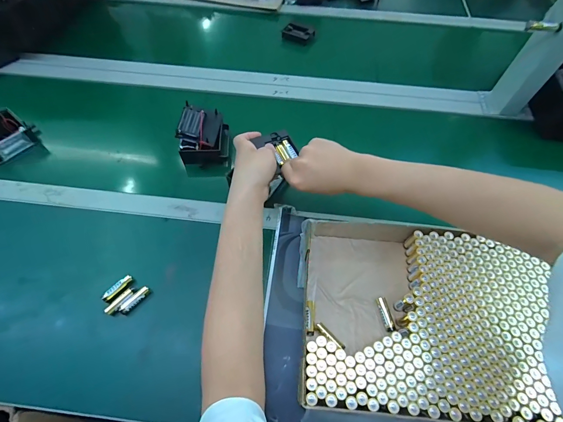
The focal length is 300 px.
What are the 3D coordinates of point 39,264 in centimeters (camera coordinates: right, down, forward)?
(-40.2, 8.9, 49.9)

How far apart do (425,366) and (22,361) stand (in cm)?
55.2

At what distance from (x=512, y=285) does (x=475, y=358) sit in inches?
4.95

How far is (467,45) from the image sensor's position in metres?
0.954

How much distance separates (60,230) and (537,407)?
0.741 metres

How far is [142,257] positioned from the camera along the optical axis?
0.505 m

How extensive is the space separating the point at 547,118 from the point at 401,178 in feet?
1.734

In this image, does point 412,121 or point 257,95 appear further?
point 412,121

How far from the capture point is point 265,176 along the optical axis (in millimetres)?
428

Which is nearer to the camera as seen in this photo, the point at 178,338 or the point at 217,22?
the point at 178,338

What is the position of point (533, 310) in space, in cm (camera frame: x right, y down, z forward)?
(35.0, 13.8, 41.6)

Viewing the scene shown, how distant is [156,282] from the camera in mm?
485

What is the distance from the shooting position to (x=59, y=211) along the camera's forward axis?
541mm

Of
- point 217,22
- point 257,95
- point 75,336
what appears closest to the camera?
point 75,336

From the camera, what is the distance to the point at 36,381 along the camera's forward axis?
0.416 m

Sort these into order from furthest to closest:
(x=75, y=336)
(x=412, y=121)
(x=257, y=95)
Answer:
(x=412, y=121) > (x=257, y=95) > (x=75, y=336)

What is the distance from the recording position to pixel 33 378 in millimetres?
418

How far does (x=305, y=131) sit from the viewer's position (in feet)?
3.187

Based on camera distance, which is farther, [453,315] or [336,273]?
[336,273]

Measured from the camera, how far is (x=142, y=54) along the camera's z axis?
4.554ft

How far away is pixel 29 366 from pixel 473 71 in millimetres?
1357

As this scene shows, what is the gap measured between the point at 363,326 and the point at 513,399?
0.618 feet

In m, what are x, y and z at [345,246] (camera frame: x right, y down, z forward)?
(0.106, 0.060, 0.501)
